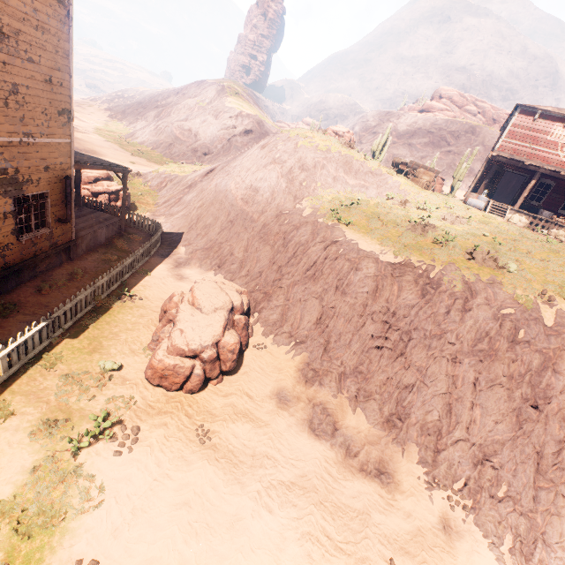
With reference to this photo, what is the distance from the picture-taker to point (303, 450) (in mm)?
8039

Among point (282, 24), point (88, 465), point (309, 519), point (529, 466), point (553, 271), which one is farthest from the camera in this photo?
point (282, 24)

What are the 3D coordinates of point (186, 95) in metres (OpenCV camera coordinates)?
(-19.35, -37.71, 57.06)

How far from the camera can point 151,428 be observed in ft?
23.8

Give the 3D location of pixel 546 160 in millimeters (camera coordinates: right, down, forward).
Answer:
(18265, -8447, 19516)

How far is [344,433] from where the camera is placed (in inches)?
351

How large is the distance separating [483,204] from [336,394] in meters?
17.3

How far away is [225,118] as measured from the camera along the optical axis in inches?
1650

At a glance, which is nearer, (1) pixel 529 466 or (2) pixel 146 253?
(1) pixel 529 466

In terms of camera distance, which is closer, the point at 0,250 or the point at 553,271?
the point at 0,250

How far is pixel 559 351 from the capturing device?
28.3ft

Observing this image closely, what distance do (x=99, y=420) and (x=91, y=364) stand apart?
211 cm

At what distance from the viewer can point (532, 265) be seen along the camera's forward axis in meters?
11.9

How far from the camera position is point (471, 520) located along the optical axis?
745 centimetres

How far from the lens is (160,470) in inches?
257

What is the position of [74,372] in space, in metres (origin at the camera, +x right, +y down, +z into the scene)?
(-5.74, 2.47, 7.80)

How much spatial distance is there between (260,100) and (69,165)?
232 ft

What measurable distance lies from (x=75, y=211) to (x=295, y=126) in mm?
55239

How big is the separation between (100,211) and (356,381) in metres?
17.4

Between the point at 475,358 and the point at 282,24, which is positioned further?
the point at 282,24

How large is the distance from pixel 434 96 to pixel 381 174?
176 feet

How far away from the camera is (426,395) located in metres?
9.38

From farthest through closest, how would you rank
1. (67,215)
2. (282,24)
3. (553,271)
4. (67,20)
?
(282,24) > (553,271) > (67,215) > (67,20)
